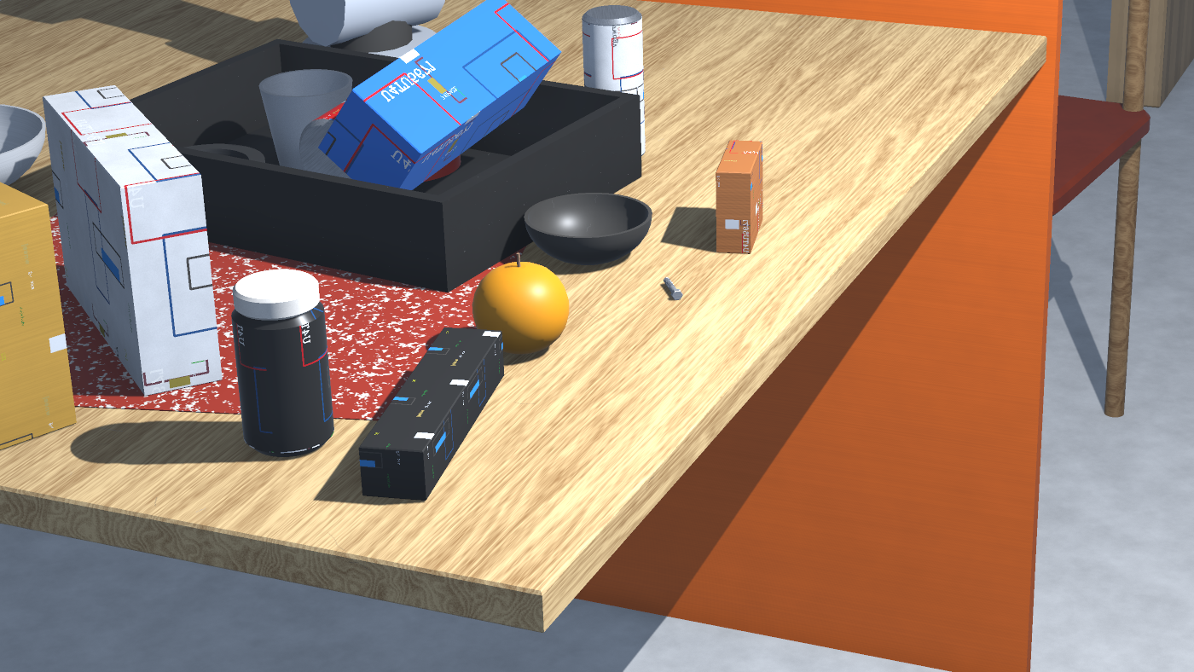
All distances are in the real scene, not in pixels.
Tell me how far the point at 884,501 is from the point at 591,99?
844 mm

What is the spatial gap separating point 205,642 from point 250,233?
1080 millimetres

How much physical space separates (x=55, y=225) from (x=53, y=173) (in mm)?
177

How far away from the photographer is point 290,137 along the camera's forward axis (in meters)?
2.082

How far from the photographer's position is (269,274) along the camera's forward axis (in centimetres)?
158.5

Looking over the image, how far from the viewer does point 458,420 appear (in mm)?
1587

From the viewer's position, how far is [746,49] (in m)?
2.427

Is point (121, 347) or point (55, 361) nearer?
point (55, 361)

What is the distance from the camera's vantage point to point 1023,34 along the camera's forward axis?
2446mm

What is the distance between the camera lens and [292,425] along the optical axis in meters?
1.577

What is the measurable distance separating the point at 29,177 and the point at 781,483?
1.023m

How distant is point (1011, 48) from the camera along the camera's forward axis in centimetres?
240.3

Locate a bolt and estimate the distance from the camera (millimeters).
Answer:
(673, 289), 1826 millimeters

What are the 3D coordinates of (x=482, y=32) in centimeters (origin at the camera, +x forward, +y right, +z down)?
(199.0, -9.7, -25.5)

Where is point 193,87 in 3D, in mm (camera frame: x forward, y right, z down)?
(2136, -365, -225)

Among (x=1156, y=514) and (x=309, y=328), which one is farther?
(x=1156, y=514)

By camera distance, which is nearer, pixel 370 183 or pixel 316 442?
pixel 316 442

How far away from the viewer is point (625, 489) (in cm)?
153.3
